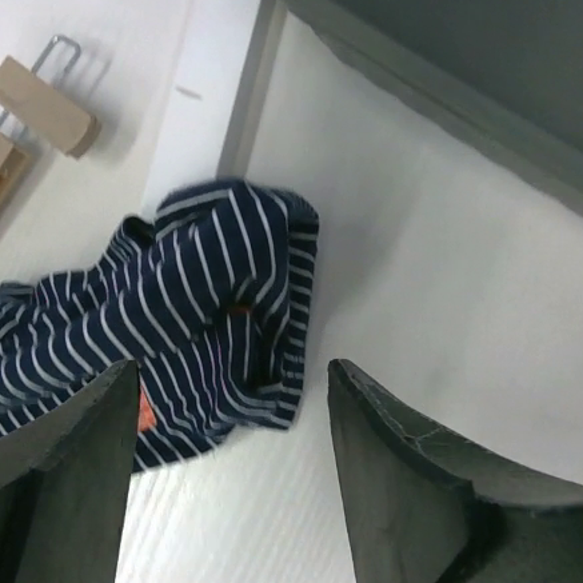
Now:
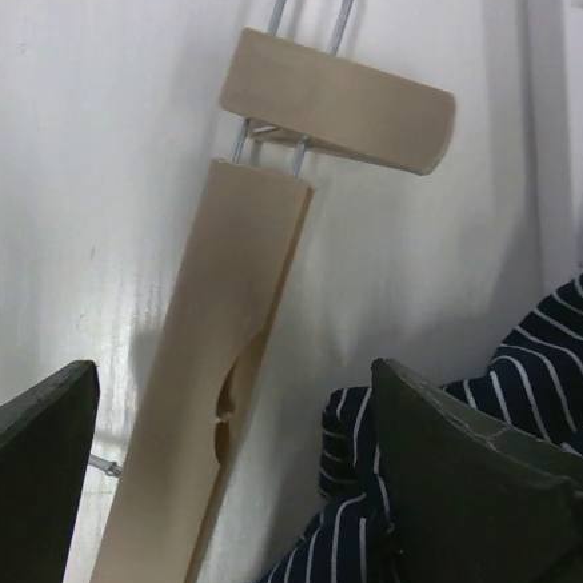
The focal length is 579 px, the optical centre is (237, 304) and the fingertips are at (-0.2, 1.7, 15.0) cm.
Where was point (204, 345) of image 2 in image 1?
out of view
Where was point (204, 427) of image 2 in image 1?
out of view
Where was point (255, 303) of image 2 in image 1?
out of view
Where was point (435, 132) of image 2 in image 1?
[73, 131]
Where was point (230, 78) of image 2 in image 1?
out of view
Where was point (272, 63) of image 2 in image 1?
[14, 76]
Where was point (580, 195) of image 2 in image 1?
[147, 195]
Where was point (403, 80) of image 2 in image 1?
[69, 102]
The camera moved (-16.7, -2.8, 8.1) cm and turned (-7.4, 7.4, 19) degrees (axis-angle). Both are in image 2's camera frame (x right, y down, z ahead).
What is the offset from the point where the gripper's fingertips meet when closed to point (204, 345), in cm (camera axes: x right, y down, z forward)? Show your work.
Match in image 1: out of view, so can't triangulate
Depth: about 15.3 cm
Right of the camera = (x - centre x) * depth / focal length = (204 - 237) * 15.3 / 579 = -0.9 cm
Down from the camera = (y - centre y) * depth / focal length = (345 - 304) * 15.3 / 579 = 1.1 cm
Offset = (right, down, depth) - fingertips = (-0.9, 1.1, 15.3) - (-0.2, 1.7, 15.0) = (-0.7, -0.6, 0.3) cm
Between the fingers? maybe
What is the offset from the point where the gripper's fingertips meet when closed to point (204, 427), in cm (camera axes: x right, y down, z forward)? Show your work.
Match in image 1: out of view, so can't triangulate
Depth: about 15.3 cm
Right of the camera = (x - centre x) * depth / focal length = (204 - 237) * 15.3 / 579 = -0.9 cm
Down from the camera = (y - centre y) * depth / focal length = (427 - 304) * 15.3 / 579 = 3.3 cm
Offset = (right, down, depth) - fingertips = (-0.9, 3.3, 15.3) - (-0.2, 1.7, 15.0) = (-0.7, 1.6, 0.3) cm
Between the fingers? maybe
